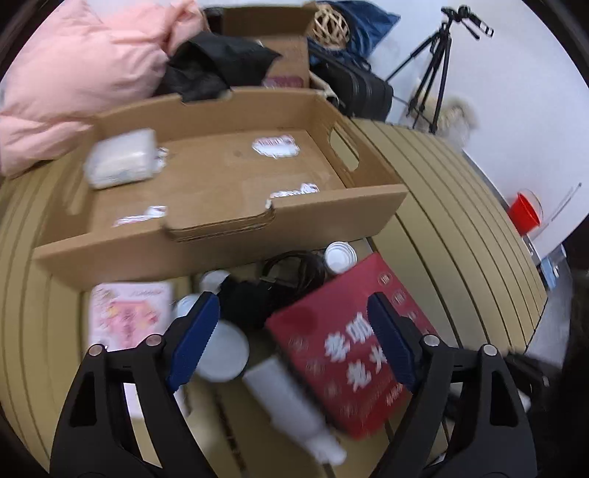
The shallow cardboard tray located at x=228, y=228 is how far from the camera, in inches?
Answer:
Roughly 5.7 in
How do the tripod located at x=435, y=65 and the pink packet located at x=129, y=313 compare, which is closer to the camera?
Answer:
The pink packet
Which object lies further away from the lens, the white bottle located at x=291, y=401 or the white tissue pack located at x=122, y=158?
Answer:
The white tissue pack
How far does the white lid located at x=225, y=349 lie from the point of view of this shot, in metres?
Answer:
Roughly 0.131 m
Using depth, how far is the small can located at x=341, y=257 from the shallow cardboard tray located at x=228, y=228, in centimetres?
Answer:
Roughly 9.6 cm
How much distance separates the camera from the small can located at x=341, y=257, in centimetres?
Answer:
Roughly 18.8 cm
